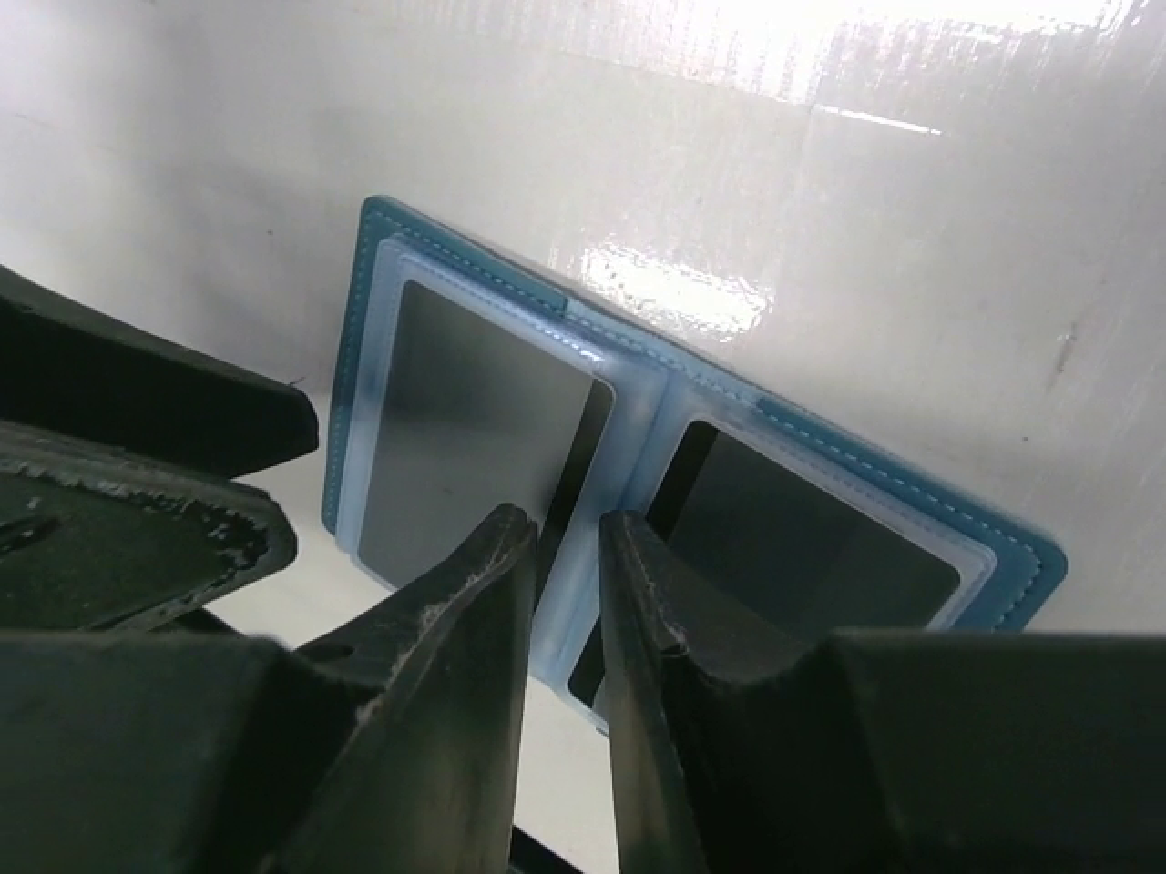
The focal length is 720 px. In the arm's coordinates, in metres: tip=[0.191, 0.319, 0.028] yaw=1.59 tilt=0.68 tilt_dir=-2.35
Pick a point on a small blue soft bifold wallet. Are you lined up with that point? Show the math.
Small blue soft bifold wallet: pixel (492, 386)
Spot straight below the gripper: (585, 504)
Gap right in the picture: about -0.024 m
Gap up in the picture: about 0.022 m
Picture right, in the arm's axes = (cos(yaw), sin(yaw)) = (cos(1.59), sin(1.59)) = (-0.019, 1.000)
Picture up, in the arm's axes = (-sin(yaw), cos(yaw)) = (-1.000, -0.019)
Move = gap right * picture right + gap up * picture up = -0.024 * (-0.019, 1.000) + 0.022 * (-1.000, -0.019) = (-0.022, -0.024) m
Goal = tip + move = (0.191, 0.319) + (-0.022, -0.024) = (0.169, 0.295) m
Distance to move = sqrt((-0.022)^2 + (-0.024)^2) = 0.033 m
Lined up (within 0.02 m)? 0.033 >= 0.02, so no
